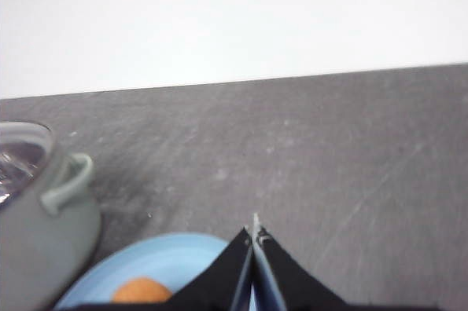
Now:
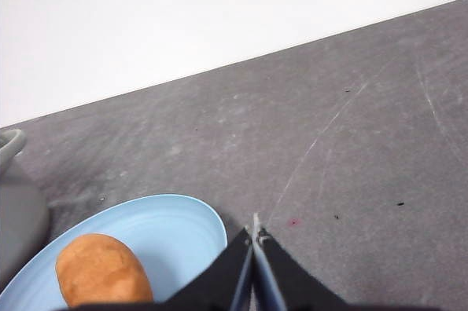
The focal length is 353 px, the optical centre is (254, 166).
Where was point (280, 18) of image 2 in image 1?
[345, 42]
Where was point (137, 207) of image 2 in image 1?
[183, 241]
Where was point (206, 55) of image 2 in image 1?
[263, 64]
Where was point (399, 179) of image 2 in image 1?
[437, 278]
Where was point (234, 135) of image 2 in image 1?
[280, 172]
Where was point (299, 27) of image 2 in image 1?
[362, 54]
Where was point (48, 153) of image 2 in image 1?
[101, 142]
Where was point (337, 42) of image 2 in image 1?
[398, 78]
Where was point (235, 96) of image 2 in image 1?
[286, 123]
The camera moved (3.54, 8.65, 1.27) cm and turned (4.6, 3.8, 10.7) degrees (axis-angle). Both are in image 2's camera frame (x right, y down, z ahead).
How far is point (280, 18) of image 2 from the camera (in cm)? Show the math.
Same point in image 1: (345, 42)
Lens distortion: small
Corrected for the turn = (345, 42) rotated by (-4.6, -3.8, -10.7) degrees = (298, 62)
Disparity in y = 62 − 18 = 44 px
Pixels from centre = 62 − 166 = -104 px
Depth = (focal length × move down − pixels from centre × move ahead) / disparity = (353 × 8.65 − (-104) × 1.27) / 44 = (3053.45 − (-132.08)) / 44 = 3185.53 / 44 = 72.4 cm
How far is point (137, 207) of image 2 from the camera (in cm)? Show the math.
Same point in image 1: (183, 241)
Lens distortion: small
Corrected for the turn = (183, 241) rotated by (-4.6, -3.8, -10.7) degrees = (175, 287)
Disparity in y = 287 − 207 = 80 px
Pixels from centre = 287 − 166 = 121 px
Depth = (focal length × move down − pixels from centre × move ahead) / disparity = (353 × 8.65 − 121 × 1.27) / 80 = (3053.45 − 153.67) / 80 = 2899.78 / 80 = 36.2 cm
